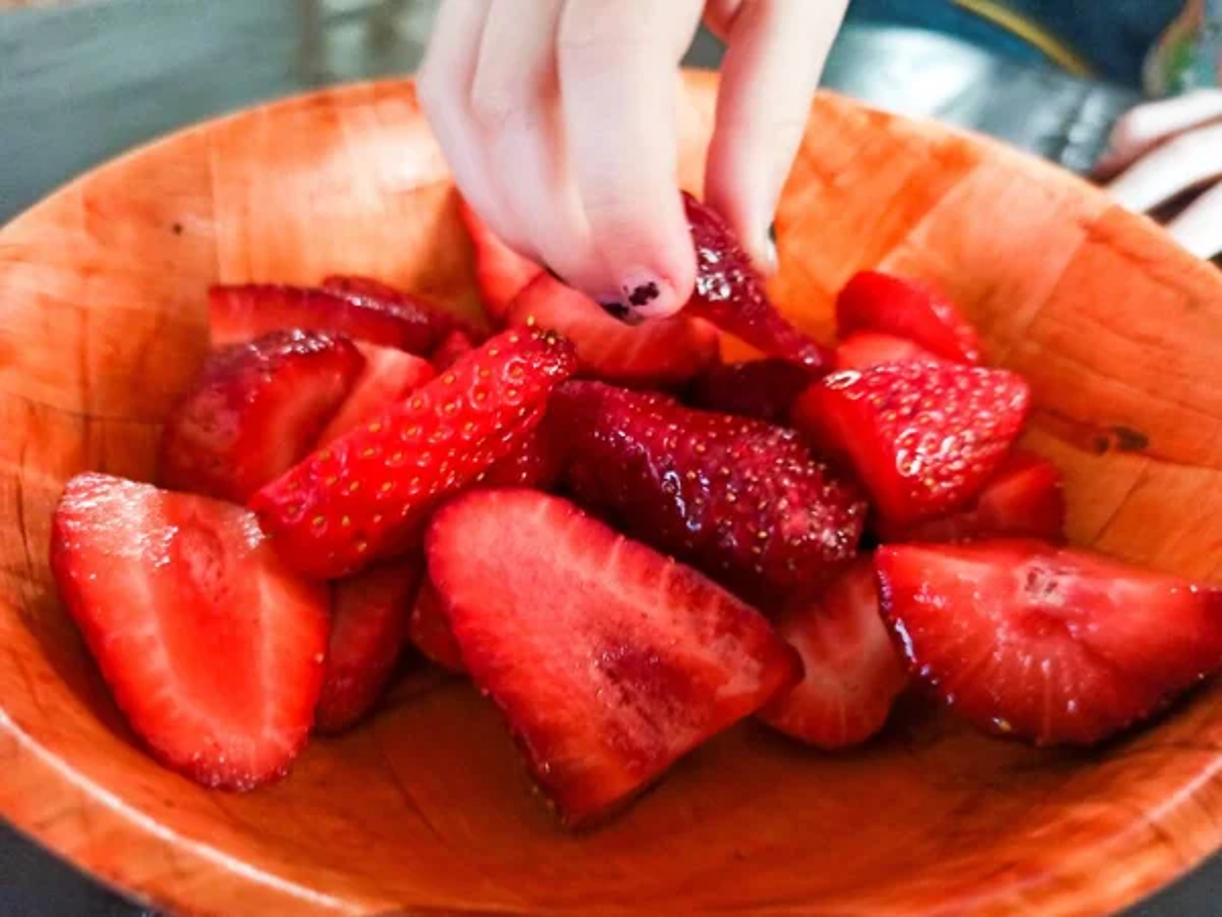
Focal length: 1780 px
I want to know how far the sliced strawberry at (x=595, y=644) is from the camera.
approx. 0.188 m

